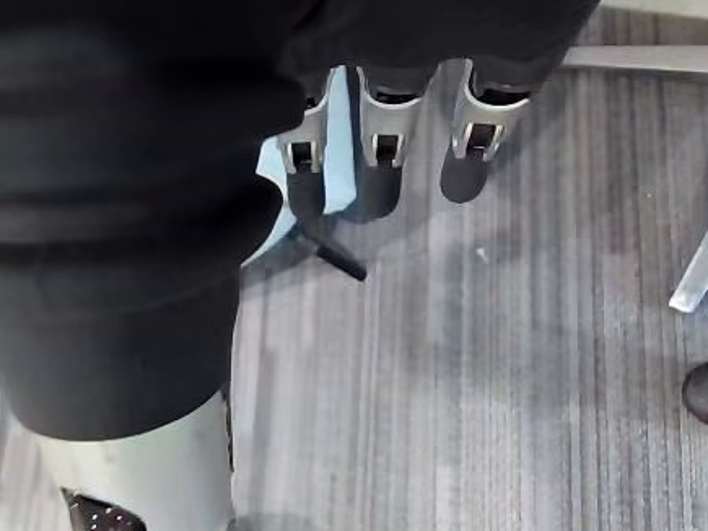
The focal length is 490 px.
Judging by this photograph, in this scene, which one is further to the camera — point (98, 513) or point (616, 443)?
point (616, 443)

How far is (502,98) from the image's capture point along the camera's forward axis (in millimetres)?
117

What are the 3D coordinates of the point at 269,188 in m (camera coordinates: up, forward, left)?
(0.011, 0.070, 0.012)

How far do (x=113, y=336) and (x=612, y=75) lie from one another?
27.94 inches

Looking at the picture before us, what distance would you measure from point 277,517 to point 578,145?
63.1 cm

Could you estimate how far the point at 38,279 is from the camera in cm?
4.9

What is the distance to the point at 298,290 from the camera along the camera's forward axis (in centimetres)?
76.3

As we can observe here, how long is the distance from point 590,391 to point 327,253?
348 millimetres

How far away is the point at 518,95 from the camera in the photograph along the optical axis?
117mm

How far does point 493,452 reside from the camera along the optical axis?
0.59 m

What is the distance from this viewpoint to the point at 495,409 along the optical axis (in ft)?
1.96

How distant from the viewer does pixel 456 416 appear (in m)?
0.61

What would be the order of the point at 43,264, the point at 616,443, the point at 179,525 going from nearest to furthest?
the point at 43,264 → the point at 179,525 → the point at 616,443

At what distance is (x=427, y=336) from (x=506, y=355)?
0.10m

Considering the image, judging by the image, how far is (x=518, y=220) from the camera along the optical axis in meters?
0.64

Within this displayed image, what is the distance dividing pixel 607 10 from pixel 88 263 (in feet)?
2.52

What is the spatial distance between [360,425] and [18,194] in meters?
0.66

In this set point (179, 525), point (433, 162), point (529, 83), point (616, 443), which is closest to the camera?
point (179, 525)

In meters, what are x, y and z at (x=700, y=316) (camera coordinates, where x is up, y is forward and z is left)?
(-0.054, 0.536, -0.349)

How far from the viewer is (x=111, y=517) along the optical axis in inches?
2.66

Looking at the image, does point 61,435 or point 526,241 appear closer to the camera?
point 61,435

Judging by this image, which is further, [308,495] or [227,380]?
[308,495]

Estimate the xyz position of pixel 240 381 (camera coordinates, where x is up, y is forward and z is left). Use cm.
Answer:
(-18.7, 77.2, 18.4)
